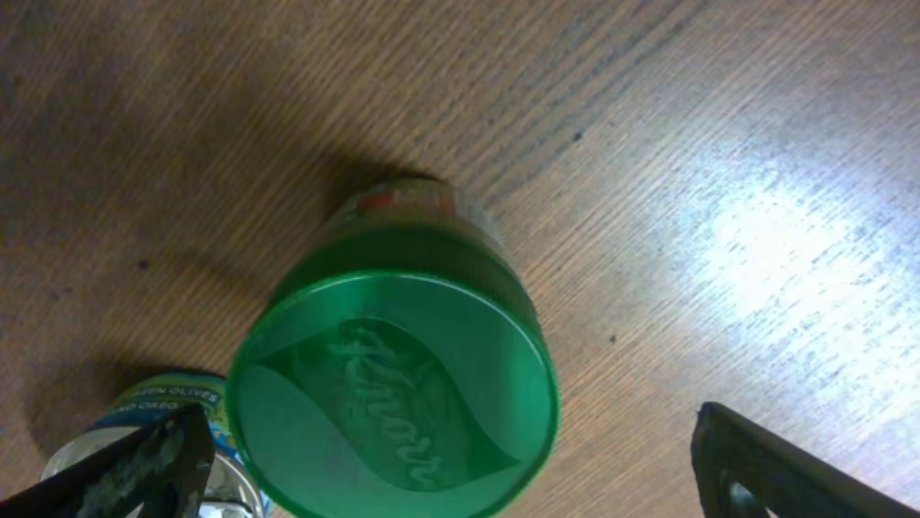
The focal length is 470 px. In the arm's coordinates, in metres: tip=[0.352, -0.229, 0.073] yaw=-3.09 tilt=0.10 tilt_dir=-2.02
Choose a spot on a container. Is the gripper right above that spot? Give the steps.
Container: pixel (394, 393)
Spot straight below the gripper: (454, 426)
Offset right in the picture ~ -0.012 m
Offset up in the picture ~ 0.009 m
Picture right, in the arm's axes = (cos(yaw), sin(yaw)) = (cos(-3.09), sin(-3.09)) = (-0.999, -0.052)
Picture up, in the arm's axes = (-sin(yaw), cos(yaw)) = (0.052, -0.999)
Move = offset right * picture right + offset up * picture up = -0.012 * (-0.999, -0.052) + 0.009 * (0.052, -0.999) = (0.012, -0.008) m
Goal = tip + move = (0.352, -0.229) + (0.012, -0.008) = (0.364, -0.237) m
Length of the move = sqrt(0.012**2 + (-0.008)**2) = 0.014 m
Lined up (within 0.02 m)? 0.014 < 0.02, so yes
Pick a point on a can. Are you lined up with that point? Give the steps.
Can: pixel (148, 400)
Spot straight below the gripper: (454, 426)
Offset right in the picture ~ -0.105 m
Offset up in the picture ~ -0.038 m (as if seen from straight overhead; perspective puts the point's pixel above the landing spot)
Picture right, in the arm's axes = (cos(yaw), sin(yaw)) = (cos(-3.09), sin(-3.09)) = (-0.999, -0.052)
Picture up, in the arm's axes = (-sin(yaw), cos(yaw)) = (0.052, -0.999)
Move = offset right * picture right + offset up * picture up = -0.105 * (-0.999, -0.052) + (-0.038) * (0.052, -0.999) = (0.103, 0.043) m
Goal = tip + move = (0.352, -0.229) + (0.103, 0.043) = (0.455, -0.186) m
Length of the move = sqrt(0.103**2 + 0.043**2) = 0.112 m
Lined up (within 0.02 m)? 0.112 >= 0.02, so no
